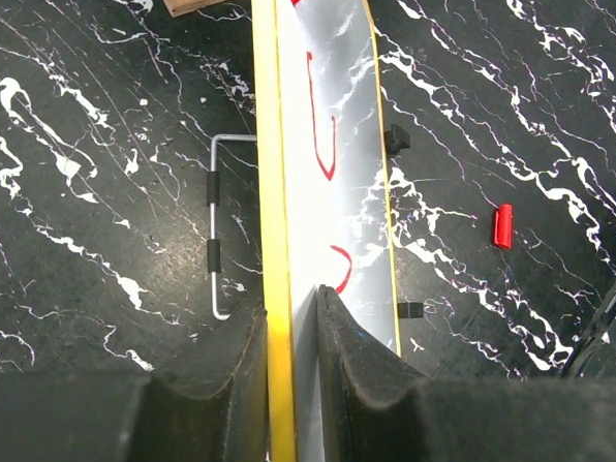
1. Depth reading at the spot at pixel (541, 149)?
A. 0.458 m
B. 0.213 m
A
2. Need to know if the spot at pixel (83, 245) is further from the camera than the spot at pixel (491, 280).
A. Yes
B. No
B
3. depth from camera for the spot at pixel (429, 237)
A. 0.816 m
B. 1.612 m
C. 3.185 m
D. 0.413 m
D
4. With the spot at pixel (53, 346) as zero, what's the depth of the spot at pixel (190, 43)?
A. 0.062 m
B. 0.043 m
A
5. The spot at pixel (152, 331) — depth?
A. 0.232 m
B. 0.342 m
B
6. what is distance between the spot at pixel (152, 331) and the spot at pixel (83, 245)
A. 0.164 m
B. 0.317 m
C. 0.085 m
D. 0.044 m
C
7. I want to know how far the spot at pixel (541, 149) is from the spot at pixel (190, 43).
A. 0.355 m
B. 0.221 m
A
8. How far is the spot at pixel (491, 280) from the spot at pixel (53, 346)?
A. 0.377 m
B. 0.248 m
A
